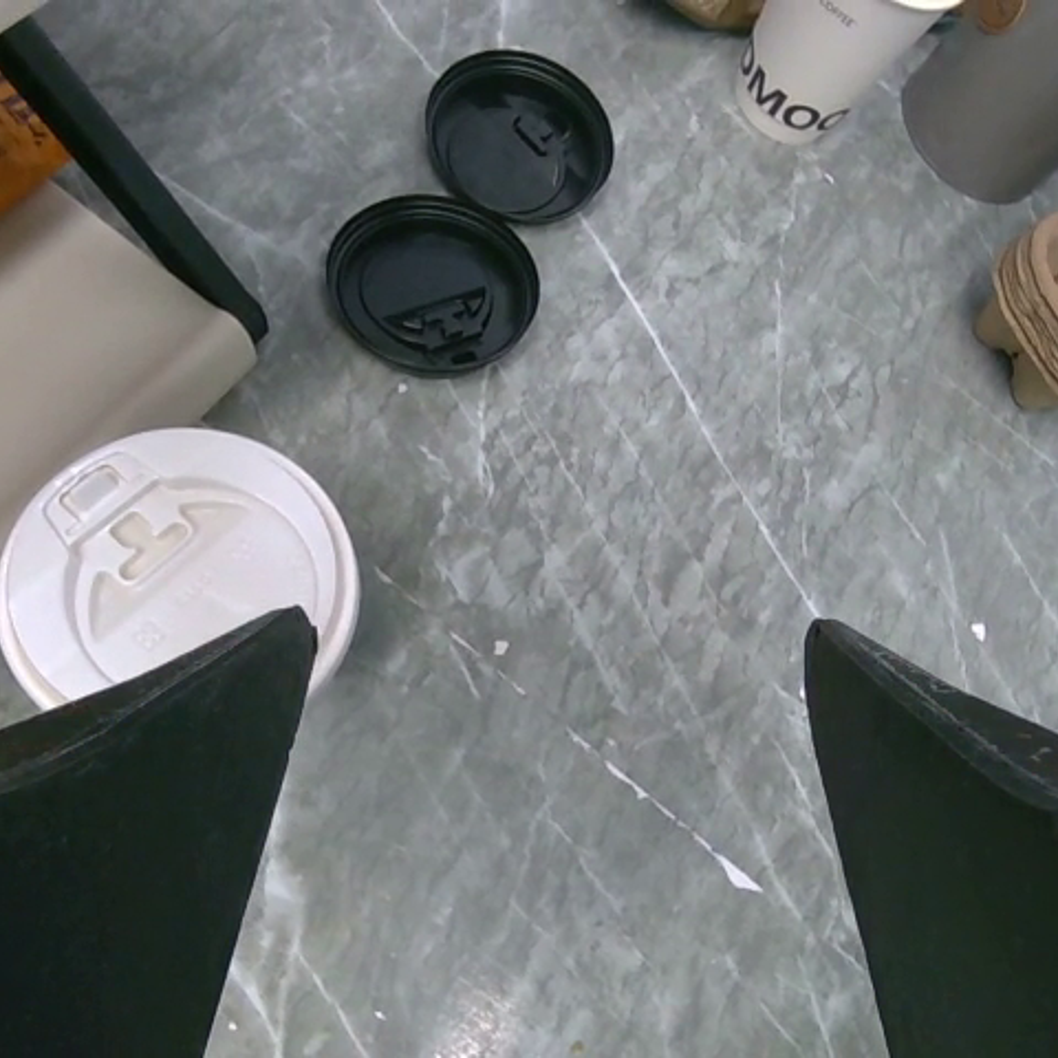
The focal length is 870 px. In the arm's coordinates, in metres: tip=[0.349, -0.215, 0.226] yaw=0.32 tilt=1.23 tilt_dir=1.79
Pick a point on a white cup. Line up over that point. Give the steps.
White cup: pixel (814, 54)
Where the gripper would land: (431, 744)
Error right in the image ≈ 0.157 m
Error up in the image ≈ 0.333 m
Image right, in the arm's axes = (cos(yaw), sin(yaw)) = (cos(0.32), sin(0.32)) = (0.949, 0.315)
Image up, in the arm's axes = (-sin(yaw), cos(yaw)) = (-0.315, 0.949)
Move = error right * image right + error up * image up = 0.157 * (0.949, 0.315) + 0.333 * (-0.315, 0.949) = (0.044, 0.365) m
Goal = tip + move = (0.349, -0.215) + (0.044, 0.365) = (0.393, 0.150) m
Distance to move = sqrt(0.044^2 + 0.365^2) = 0.368 m
Already lined up (within 0.02 m)? 0.368 >= 0.02, so no
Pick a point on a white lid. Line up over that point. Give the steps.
White lid: pixel (177, 534)
Where the gripper would land: (431, 744)
Error right in the image ≈ -0.081 m
Error up in the image ≈ 0.041 m
Image right, in the arm's axes = (cos(yaw), sin(yaw)) = (cos(0.32), sin(0.32)) = (0.949, 0.315)
Image up, in the arm's axes = (-sin(yaw), cos(yaw)) = (-0.315, 0.949)
Move = error right * image right + error up * image up = -0.081 * (0.949, 0.315) + 0.041 * (-0.315, 0.949) = (-0.090, 0.013) m
Goal = tip + move = (0.349, -0.215) + (-0.090, 0.013) = (0.259, -0.202) m
Distance to move = sqrt((-0.090)^2 + 0.013^2) = 0.091 m
Already lined up (within 0.02 m)? 0.091 >= 0.02, so no
